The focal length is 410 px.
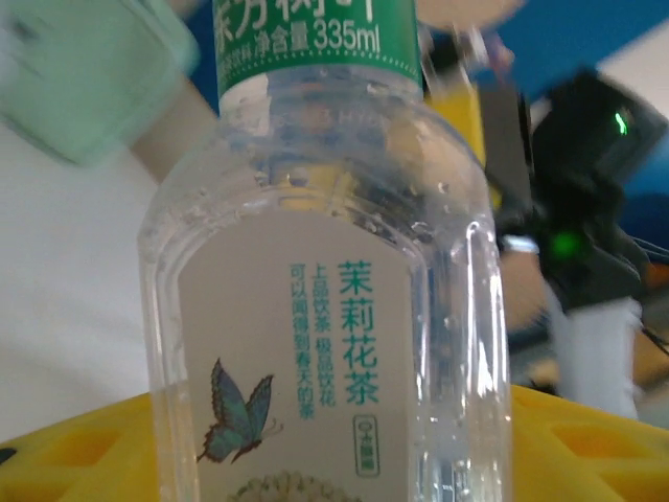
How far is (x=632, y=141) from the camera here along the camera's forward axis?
0.837 feet

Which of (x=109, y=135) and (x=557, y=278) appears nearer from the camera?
(x=557, y=278)

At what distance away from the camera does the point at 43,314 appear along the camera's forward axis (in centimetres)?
41.2

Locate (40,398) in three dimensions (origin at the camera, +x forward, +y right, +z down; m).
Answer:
(0.374, -0.271, 0.137)

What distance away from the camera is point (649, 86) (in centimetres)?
55.8

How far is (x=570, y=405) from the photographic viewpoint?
0.076 meters

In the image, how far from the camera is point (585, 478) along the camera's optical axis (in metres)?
0.055

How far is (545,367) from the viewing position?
1.901 feet

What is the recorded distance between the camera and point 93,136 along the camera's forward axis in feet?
1.645

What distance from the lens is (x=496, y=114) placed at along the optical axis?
0.562ft

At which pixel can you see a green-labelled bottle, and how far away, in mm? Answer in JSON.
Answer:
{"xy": [324, 261], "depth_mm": 55}

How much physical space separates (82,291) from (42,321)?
57mm

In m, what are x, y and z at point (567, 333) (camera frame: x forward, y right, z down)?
(0.350, 0.199, 0.071)

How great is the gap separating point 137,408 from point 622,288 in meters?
0.334

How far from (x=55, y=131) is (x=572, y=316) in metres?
0.592

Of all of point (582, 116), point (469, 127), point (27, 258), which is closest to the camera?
point (469, 127)

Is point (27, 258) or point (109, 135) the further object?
point (109, 135)

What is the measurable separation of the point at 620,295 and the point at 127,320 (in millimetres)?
500
